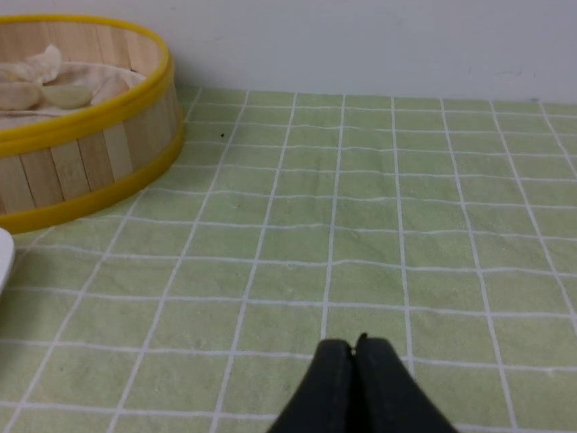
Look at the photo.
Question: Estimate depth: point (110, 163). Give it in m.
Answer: Approximately 0.426 metres.

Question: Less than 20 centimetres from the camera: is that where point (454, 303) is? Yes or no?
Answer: no

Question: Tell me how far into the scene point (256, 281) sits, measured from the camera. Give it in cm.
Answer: It's 36.8 centimetres away.

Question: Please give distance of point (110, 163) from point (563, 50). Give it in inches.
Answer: Roughly 16.6 inches in a straight line.

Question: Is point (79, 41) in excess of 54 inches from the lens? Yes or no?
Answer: no

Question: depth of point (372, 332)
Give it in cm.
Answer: I'd say 33.3 centimetres.

